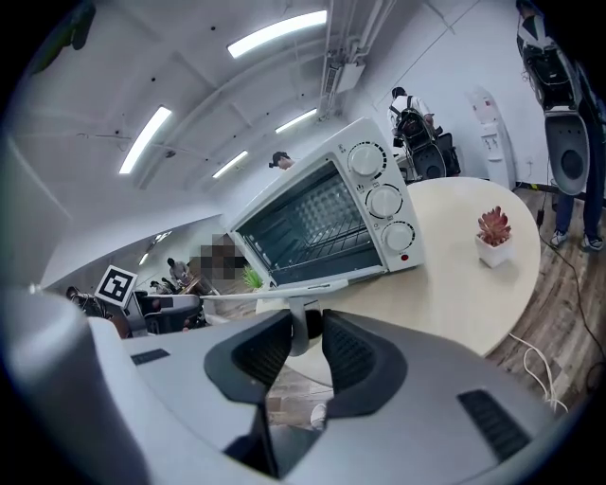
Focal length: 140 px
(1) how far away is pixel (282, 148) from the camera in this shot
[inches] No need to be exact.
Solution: 173 in or so.
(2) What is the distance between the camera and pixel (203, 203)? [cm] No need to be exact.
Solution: The camera is 414 cm from pixel (203, 203).
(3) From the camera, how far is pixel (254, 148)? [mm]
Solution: Estimated at 4157 mm.
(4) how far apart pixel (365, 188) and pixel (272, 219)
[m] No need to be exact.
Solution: About 0.37 m, straight-line.
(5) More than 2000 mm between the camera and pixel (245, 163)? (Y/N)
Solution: Y
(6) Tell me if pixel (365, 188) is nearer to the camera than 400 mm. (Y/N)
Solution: Y
